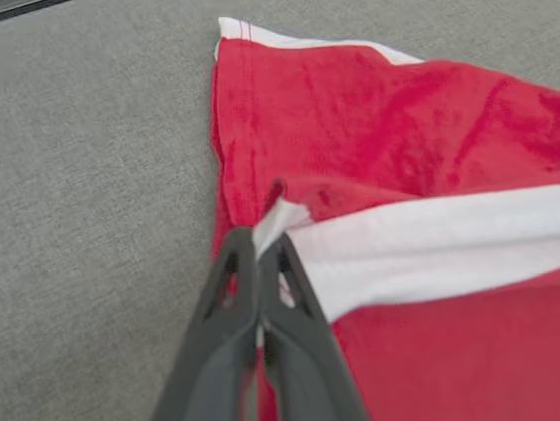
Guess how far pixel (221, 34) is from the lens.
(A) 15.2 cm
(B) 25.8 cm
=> B
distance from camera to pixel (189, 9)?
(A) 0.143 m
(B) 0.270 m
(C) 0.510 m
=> B
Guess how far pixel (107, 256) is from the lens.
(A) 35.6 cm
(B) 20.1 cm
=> B
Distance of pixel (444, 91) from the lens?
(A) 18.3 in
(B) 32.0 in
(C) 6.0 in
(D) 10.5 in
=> D
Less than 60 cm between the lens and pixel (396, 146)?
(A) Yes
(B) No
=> A
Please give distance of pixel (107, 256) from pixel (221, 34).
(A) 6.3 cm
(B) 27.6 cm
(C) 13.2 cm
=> C
